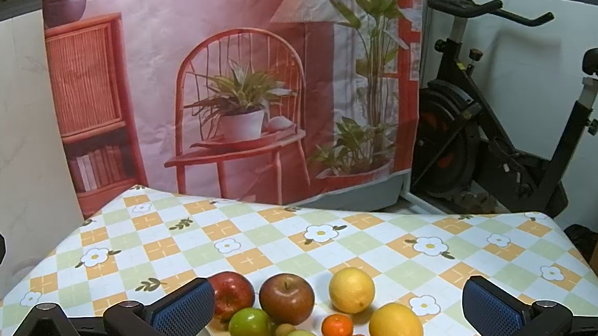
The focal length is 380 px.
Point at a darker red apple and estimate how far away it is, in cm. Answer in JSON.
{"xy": [287, 298], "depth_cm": 42.3}
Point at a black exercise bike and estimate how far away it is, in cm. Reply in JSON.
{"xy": [499, 139], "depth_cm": 124.7}
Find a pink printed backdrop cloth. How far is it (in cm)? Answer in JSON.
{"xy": [233, 12], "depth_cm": 94.8}
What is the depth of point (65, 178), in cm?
106.3
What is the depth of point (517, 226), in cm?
65.0
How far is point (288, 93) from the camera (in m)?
1.150
